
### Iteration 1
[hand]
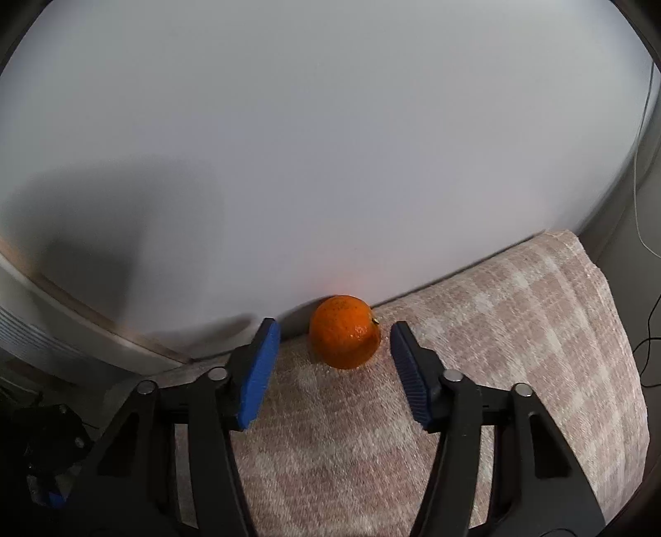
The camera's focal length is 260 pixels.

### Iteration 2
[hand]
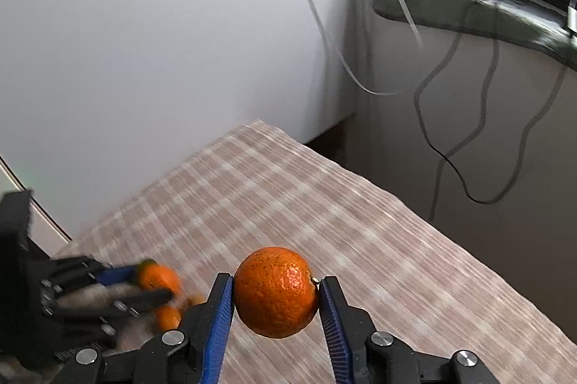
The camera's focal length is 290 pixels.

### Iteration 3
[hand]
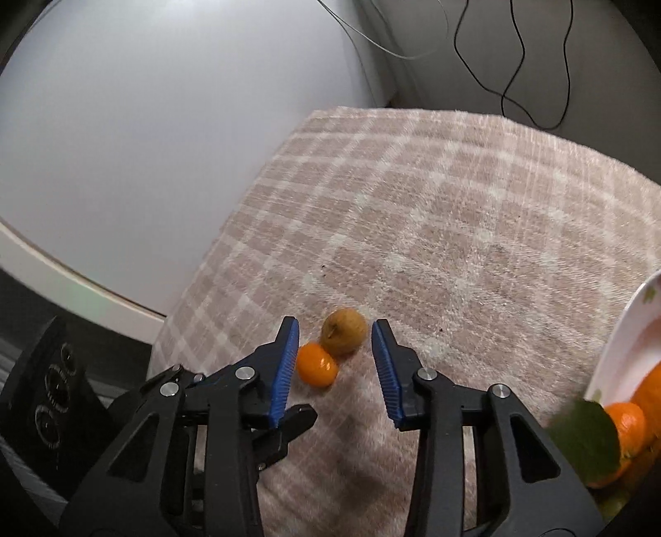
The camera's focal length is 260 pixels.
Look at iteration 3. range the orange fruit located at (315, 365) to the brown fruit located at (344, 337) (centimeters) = 2.3
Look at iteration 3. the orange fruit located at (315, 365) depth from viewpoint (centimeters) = 13.6
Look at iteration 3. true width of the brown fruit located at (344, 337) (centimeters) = 3.0
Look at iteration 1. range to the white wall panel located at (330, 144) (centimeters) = 6.5
